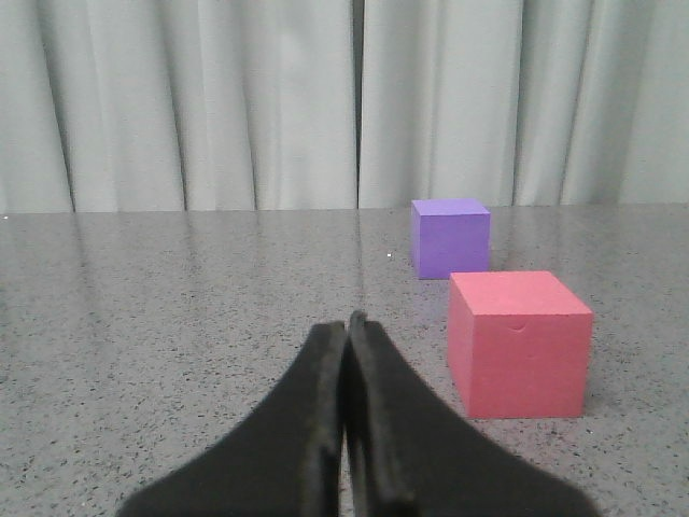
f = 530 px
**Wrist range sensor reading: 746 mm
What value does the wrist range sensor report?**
The wrist range sensor reports 746 mm.

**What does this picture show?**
A dark gripper points toward a speckled grey surface holding a pinkish-red cube and a purple cube, with a pale curtain behind.

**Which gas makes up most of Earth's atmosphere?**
Nitrogen makes up most of Earth's atmosphere.

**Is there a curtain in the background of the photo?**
Yes, a pale curtain hangs across the background.

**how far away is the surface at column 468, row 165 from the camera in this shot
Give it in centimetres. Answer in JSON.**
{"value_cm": 71.6}

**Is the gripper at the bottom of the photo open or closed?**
The gripper looks closed, with its dark fingers together.

